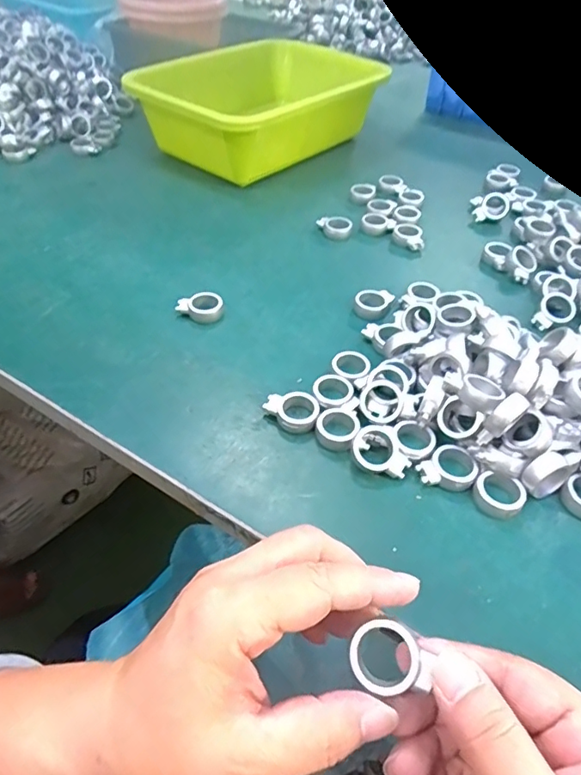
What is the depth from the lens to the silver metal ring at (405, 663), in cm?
19.2
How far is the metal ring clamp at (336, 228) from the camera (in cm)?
47.9
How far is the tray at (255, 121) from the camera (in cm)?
59.7
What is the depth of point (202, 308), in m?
0.378
